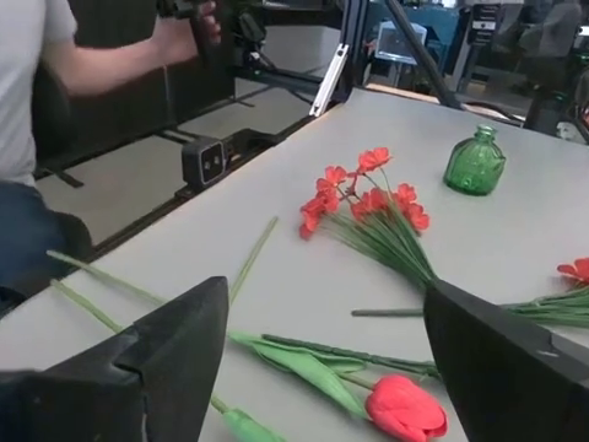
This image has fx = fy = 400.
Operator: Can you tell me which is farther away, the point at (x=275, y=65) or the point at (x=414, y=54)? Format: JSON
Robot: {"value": "point at (x=275, y=65)"}
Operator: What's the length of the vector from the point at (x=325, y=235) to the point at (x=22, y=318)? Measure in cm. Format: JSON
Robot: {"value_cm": 26.5}
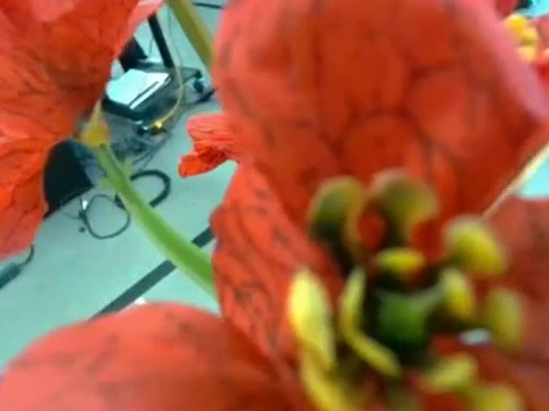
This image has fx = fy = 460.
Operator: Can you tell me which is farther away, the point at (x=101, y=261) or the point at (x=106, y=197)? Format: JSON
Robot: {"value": "point at (x=106, y=197)"}
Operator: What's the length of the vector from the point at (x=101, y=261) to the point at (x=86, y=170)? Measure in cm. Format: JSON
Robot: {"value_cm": 63.9}
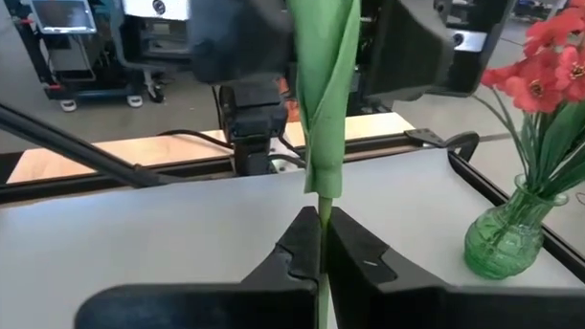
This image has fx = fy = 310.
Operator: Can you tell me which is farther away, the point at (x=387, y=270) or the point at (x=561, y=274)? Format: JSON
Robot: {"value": "point at (x=561, y=274)"}
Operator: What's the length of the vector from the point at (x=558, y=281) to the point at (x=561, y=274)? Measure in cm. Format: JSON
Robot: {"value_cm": 1.6}
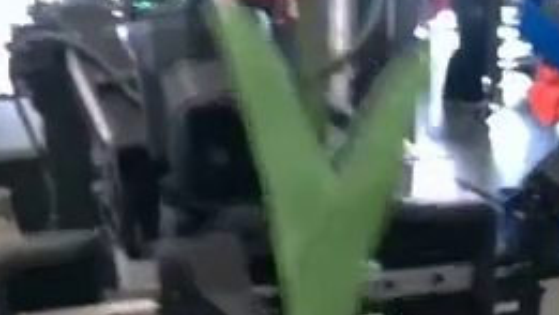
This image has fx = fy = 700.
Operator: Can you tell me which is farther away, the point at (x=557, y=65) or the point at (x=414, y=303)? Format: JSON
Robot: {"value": "point at (x=557, y=65)"}
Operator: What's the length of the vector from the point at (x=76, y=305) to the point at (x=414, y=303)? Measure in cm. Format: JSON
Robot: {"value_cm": 13.1}
